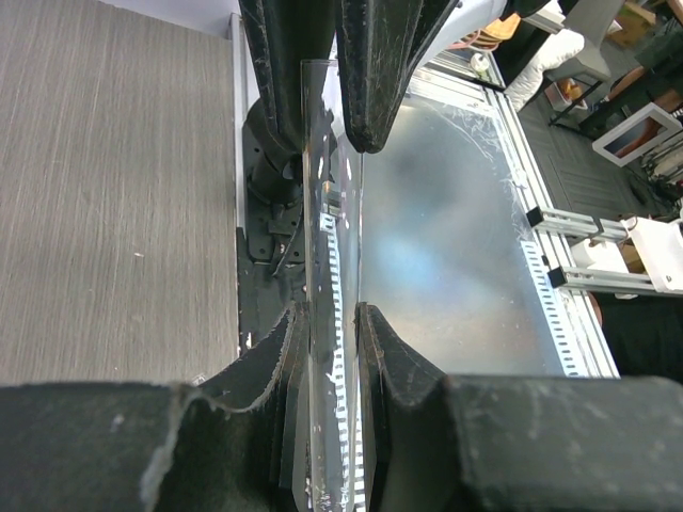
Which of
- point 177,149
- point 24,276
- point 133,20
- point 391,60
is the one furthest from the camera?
point 133,20

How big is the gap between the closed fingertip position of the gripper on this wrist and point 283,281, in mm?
323

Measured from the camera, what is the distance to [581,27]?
249.9 centimetres

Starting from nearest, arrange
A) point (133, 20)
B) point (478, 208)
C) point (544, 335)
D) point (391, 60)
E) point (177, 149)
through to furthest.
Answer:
point (391, 60), point (177, 149), point (133, 20), point (544, 335), point (478, 208)

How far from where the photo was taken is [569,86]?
9.946 feet

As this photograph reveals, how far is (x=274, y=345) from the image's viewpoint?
0.100 m

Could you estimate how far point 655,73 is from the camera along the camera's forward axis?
9.993ft

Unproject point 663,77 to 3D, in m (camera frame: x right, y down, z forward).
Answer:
(2.349, -1.326, 3.037)

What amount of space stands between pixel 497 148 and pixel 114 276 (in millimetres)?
683

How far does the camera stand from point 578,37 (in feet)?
4.902

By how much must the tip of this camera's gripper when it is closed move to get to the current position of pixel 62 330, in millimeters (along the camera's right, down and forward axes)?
(-235, 43, 203)

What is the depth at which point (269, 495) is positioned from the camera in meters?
0.075

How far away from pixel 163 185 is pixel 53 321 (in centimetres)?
17.5

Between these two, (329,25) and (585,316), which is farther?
(585,316)

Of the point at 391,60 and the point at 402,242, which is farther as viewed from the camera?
the point at 402,242

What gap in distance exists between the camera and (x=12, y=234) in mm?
367

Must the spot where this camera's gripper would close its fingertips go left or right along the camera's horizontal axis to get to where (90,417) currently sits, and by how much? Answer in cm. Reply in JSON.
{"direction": "left", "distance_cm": 1.6}

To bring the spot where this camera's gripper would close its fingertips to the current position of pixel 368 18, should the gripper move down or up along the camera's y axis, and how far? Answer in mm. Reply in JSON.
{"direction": "up", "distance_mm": 71}

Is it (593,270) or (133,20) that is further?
(593,270)

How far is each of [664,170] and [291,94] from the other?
13.951 feet

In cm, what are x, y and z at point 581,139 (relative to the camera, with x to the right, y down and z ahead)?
(178.0, -88.9, 309.8)

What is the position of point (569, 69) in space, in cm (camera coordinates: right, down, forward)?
(99.3, -82.6, 181.6)

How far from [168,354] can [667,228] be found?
38.05 inches

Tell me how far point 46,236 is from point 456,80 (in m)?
0.756

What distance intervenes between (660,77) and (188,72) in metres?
3.731

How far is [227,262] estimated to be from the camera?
0.447 m

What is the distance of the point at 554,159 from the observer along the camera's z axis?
276.4 cm
